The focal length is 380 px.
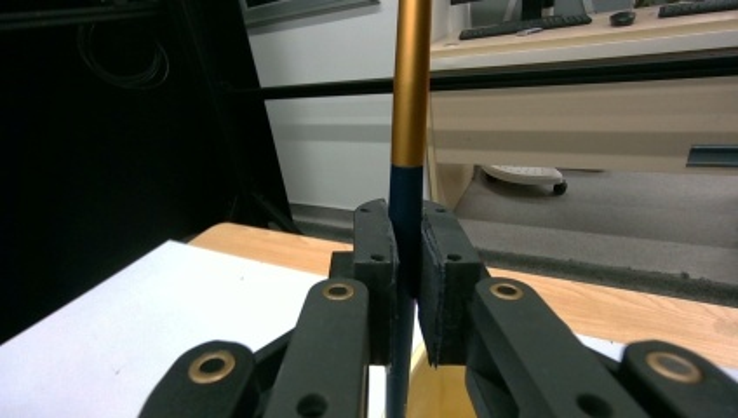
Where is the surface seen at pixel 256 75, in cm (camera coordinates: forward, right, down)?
(137.8, -40.7, -48.5)

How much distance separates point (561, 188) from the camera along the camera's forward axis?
171.3 centimetres

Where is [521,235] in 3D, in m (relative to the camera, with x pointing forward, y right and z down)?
(1.487, 0.602, 0.108)

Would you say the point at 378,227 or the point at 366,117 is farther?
the point at 366,117

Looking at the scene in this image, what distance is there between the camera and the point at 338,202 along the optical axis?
5.723 feet

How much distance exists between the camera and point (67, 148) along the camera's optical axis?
1.10m

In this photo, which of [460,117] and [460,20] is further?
[460,20]

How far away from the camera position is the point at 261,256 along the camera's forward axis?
551 mm

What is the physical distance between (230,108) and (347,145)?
47.2 cm

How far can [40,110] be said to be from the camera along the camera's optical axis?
104.1 centimetres

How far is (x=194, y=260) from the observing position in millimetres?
539

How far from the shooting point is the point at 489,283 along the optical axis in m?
0.07

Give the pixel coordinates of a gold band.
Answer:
[411,86]

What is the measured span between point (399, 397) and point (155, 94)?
58.02 inches

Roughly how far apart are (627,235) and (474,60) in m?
0.86

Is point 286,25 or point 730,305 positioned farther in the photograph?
point 286,25

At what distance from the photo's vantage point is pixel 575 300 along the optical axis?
1.249 feet

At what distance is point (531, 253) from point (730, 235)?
655mm
